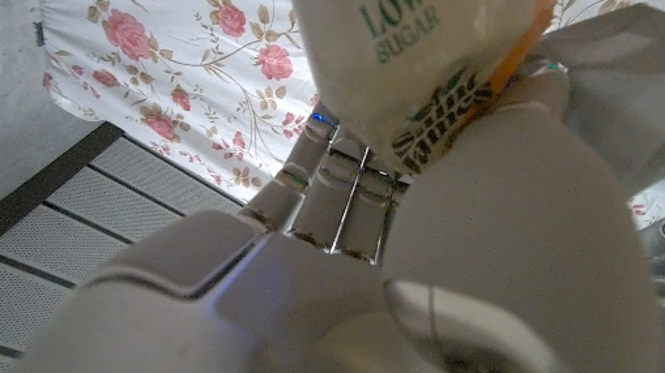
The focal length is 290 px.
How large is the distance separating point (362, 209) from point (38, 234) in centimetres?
145.5

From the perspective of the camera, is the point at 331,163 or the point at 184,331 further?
the point at 331,163

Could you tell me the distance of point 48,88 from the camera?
2.352 feet

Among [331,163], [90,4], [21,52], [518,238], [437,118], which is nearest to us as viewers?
[518,238]

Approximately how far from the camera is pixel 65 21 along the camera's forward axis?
593 millimetres

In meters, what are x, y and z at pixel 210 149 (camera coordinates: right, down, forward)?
(-0.264, -0.076, 0.682)

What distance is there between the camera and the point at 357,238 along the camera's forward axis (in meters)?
0.113

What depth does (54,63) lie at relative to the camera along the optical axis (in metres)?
0.661

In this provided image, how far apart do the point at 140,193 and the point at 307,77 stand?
1176 mm

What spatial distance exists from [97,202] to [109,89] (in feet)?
2.669

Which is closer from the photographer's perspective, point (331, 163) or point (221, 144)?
point (331, 163)

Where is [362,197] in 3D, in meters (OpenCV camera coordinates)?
(0.013, 0.004, 0.121)

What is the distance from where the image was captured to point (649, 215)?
507mm

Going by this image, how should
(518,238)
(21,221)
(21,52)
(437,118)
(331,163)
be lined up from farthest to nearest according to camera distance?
(21,221) → (21,52) → (331,163) → (437,118) → (518,238)

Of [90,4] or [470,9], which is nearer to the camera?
[470,9]

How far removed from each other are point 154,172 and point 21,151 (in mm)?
427

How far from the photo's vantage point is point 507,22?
2.89 inches

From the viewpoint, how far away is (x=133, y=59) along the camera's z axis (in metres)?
0.600

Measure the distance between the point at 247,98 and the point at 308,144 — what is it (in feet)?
1.643

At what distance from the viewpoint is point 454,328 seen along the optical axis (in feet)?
0.160

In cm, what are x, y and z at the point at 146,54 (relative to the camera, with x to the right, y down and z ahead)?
(-34.0, -22.8, 58.6)

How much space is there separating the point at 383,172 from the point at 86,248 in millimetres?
1434

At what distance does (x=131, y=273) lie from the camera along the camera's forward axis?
0.060 meters
